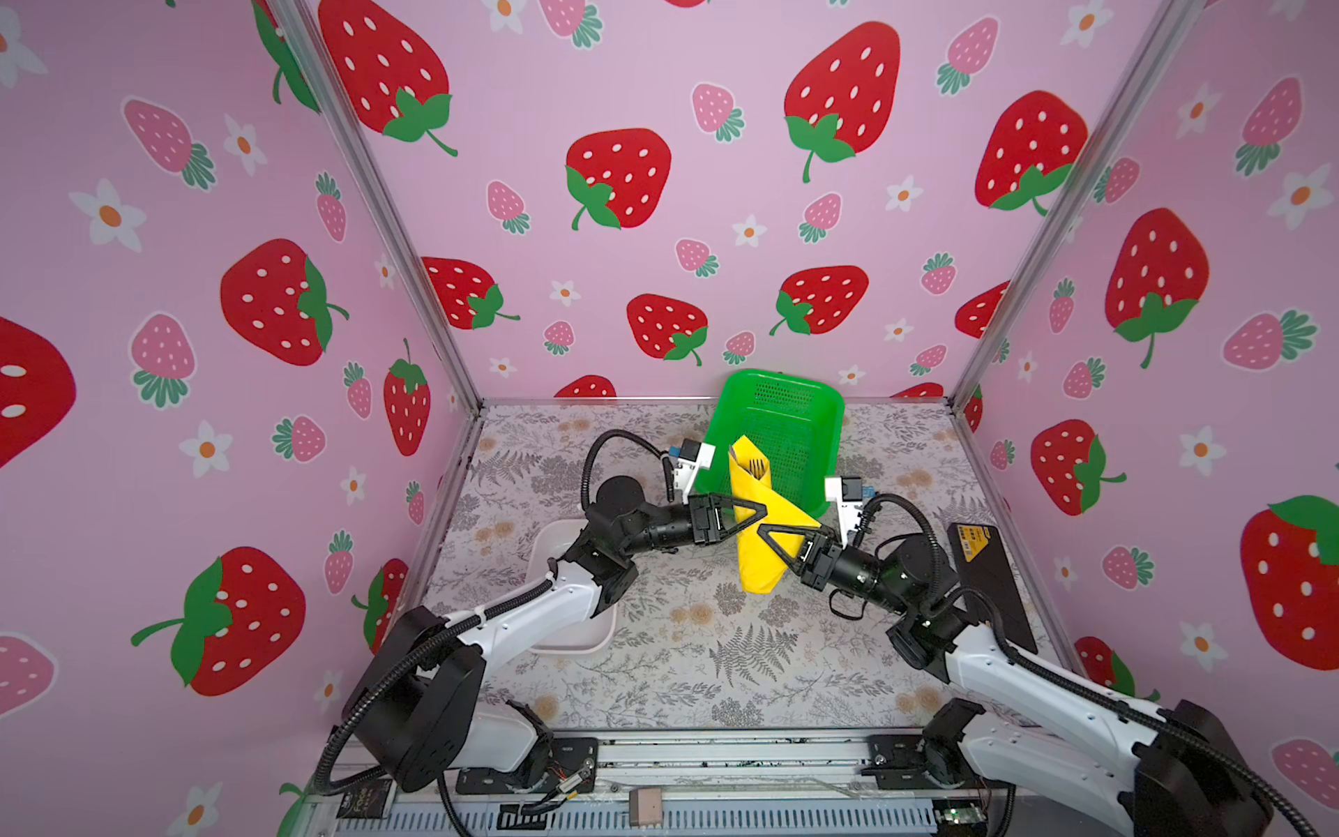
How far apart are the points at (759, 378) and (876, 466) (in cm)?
32.7
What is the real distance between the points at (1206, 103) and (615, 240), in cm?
88.0
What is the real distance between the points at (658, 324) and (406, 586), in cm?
73.7
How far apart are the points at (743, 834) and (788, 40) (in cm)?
113.8
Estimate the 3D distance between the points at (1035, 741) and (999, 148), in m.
0.89
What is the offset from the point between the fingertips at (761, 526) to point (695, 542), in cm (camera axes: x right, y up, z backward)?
-8.9, -1.1, 5.1
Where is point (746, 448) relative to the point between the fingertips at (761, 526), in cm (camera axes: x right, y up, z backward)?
-1.7, 10.5, -2.6
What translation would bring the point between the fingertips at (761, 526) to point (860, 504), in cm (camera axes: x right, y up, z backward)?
12.5, 3.3, 2.9
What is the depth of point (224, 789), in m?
0.60
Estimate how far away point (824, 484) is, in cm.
65.7
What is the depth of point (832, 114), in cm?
81.4
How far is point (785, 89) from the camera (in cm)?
79.1
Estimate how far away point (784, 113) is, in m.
0.81
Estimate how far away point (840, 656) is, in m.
0.86
